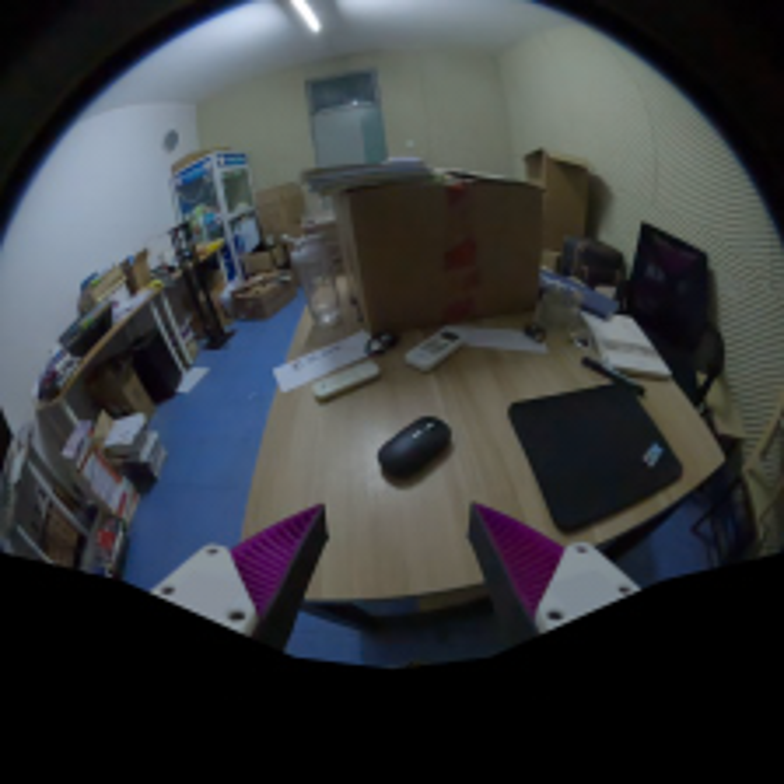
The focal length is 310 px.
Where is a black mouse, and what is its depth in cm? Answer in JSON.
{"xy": [414, 446], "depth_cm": 36.6}
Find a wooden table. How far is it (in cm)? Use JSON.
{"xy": [351, 491], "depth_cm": 35.9}
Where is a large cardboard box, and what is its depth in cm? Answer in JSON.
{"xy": [435, 246], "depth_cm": 52.6}
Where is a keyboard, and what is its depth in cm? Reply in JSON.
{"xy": [348, 383], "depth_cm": 50.8}
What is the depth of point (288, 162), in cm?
282.0
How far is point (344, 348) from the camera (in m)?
0.616
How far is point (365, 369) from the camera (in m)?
0.528
